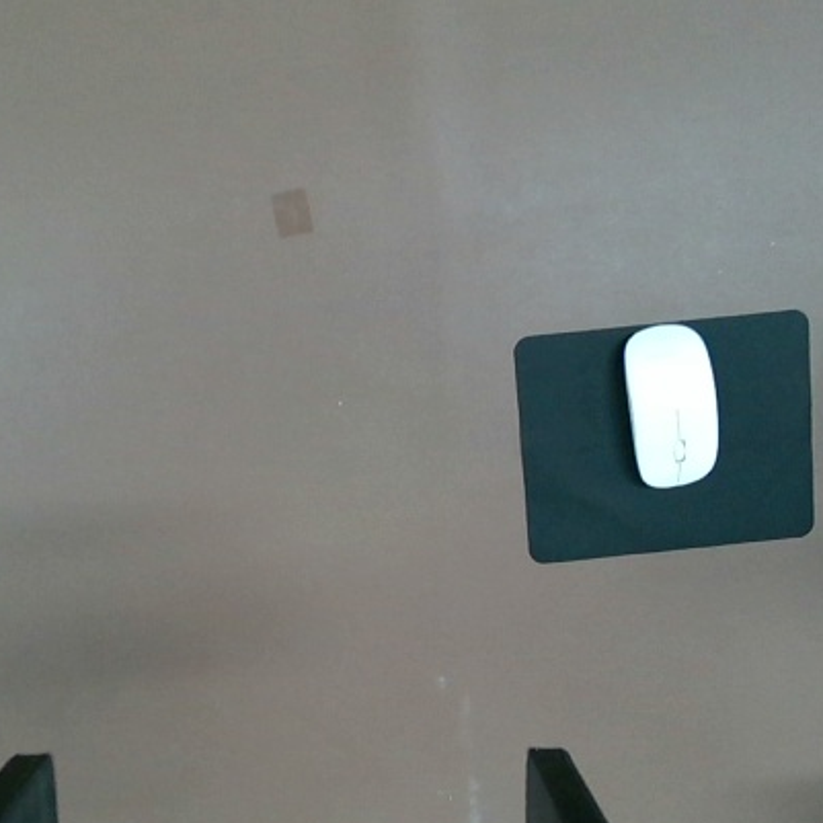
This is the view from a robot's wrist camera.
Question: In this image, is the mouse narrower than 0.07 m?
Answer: yes

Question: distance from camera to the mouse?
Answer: 0.531 m

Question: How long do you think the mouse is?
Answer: 0.110 m

